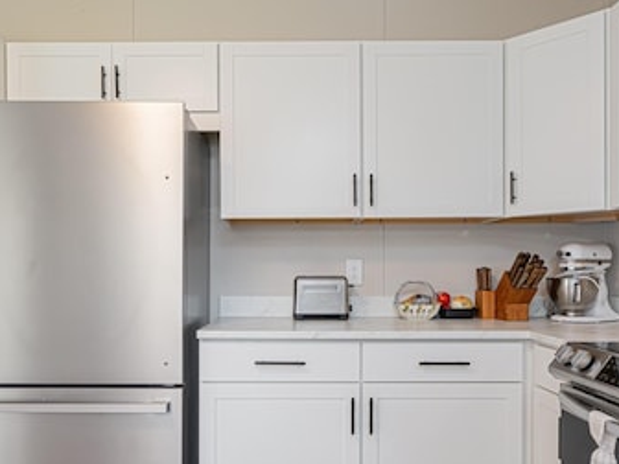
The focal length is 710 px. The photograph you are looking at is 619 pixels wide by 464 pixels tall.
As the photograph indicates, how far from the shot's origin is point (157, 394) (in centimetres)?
259

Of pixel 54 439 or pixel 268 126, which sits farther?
pixel 268 126

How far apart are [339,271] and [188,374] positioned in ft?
3.09

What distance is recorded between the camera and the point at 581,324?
2.80m

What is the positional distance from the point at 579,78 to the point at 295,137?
3.84ft

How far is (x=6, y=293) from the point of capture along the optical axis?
2.65 metres

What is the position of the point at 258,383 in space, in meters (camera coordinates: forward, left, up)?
(2.69, 0.19, -0.58)

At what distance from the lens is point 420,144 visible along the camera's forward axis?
10.1 ft

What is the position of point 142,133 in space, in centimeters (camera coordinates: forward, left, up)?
(268, 60, 35)

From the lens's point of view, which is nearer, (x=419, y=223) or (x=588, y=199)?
(x=588, y=199)

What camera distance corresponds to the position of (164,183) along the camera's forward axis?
267cm

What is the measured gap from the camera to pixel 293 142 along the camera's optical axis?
10.2 feet

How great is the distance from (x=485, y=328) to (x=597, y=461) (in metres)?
1.07

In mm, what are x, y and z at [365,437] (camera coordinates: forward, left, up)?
(2642, -215, -782)

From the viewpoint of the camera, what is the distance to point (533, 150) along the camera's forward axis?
2.94 m

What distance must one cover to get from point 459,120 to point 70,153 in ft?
5.18

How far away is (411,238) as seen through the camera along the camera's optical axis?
336 cm

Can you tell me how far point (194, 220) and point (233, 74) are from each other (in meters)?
0.68

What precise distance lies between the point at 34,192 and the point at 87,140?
0.89 ft

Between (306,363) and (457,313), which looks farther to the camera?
(457,313)

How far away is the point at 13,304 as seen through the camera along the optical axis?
264 cm
